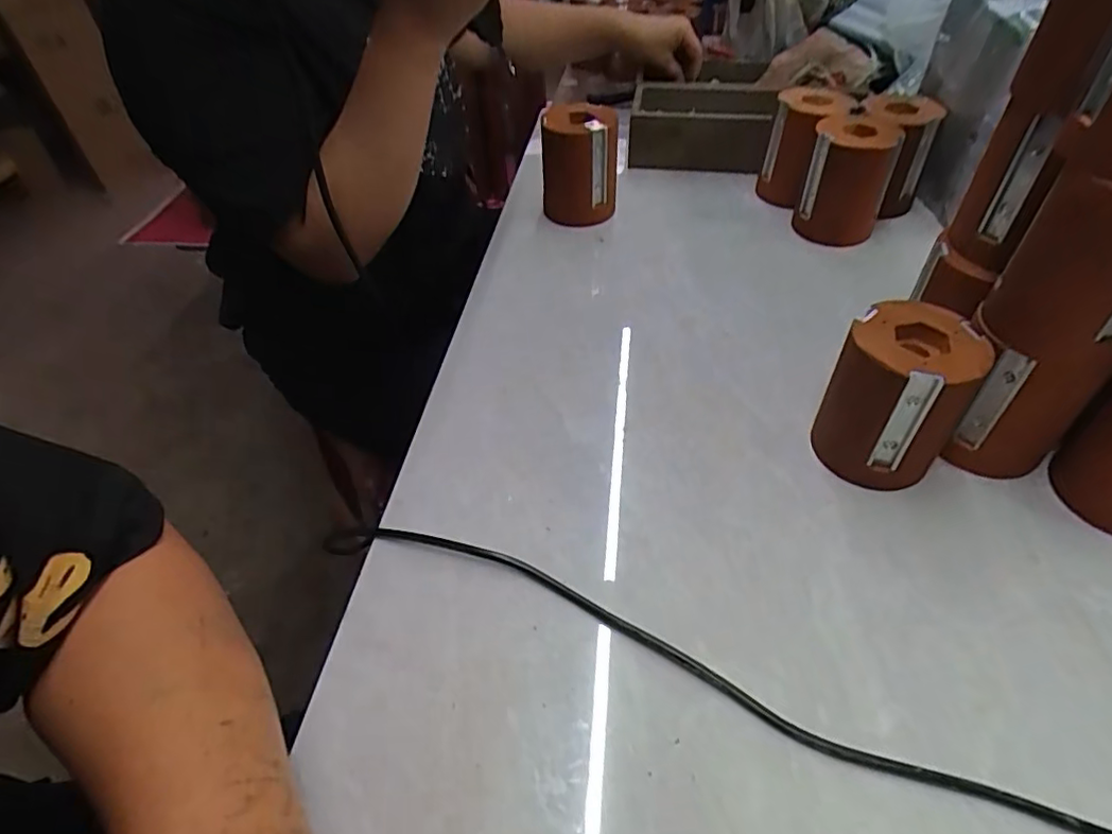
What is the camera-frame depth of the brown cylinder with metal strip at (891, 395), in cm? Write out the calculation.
Opposite edges: (943, 307), (841, 479)
Actual size parallel to the image plane ≈ 13.1 cm
Apparent size = √((943 − 841)² + (479 − 307)²) = 200 px
Focal length ≈ 630 px
Distance from the camera = focal length × actual size / apparent size = 630 × 13.1 / 200 = 41.3 cm
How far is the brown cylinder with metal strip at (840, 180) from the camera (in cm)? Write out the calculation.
Opposite edges: (866, 113), (830, 247)
Actual size parallel to the image plane ≈ 13.6 cm
Apparent size = √((866 − 830)² + (247 − 113)²) = 139 px
Distance from the camera = focal length × actual size / apparent size = 630 × 13.6 / 139 = 61.6 cm
